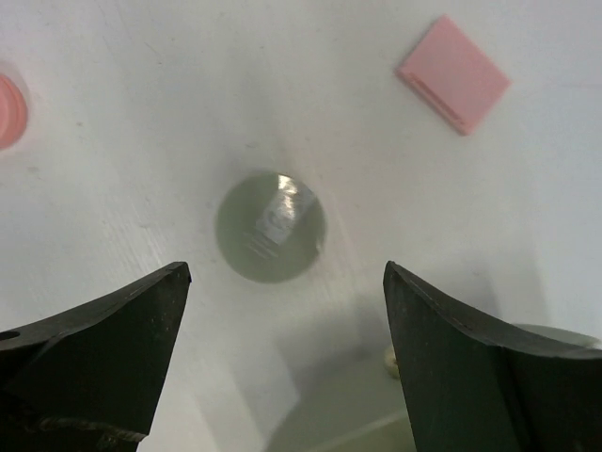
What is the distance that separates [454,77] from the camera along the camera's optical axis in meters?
0.27

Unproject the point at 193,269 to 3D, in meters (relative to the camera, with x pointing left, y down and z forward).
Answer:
(0.081, 0.028, 0.275)

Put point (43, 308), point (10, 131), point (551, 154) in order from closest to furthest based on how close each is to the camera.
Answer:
point (10, 131), point (43, 308), point (551, 154)

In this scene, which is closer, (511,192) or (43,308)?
(43,308)

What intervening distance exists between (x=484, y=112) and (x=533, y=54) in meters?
0.07

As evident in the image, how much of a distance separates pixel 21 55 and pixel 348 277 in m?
0.28

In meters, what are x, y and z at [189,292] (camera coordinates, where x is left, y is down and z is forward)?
(0.084, 0.046, 0.277)

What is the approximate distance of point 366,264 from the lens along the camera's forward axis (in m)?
0.29

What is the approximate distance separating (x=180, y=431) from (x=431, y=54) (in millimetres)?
347

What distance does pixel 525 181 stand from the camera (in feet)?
0.97

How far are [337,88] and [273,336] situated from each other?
194 mm

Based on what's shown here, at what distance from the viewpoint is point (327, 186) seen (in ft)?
0.92

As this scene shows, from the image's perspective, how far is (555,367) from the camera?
0.05 metres

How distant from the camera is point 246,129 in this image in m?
0.27

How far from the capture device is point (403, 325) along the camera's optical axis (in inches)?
4.88

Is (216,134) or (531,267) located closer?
(216,134)

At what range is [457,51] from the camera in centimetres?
26.8
